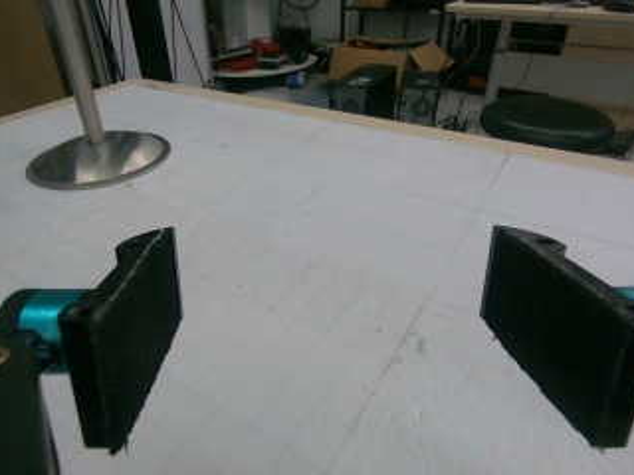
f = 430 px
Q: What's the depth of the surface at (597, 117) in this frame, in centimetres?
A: 111.7 centimetres
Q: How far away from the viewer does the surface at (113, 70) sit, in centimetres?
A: 132.5 centimetres
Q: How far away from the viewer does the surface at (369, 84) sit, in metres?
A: 1.805 metres
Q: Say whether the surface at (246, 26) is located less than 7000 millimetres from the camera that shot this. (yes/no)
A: yes
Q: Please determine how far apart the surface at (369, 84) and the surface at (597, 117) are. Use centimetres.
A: 90.5 centimetres
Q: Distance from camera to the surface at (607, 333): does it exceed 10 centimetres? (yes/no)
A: no
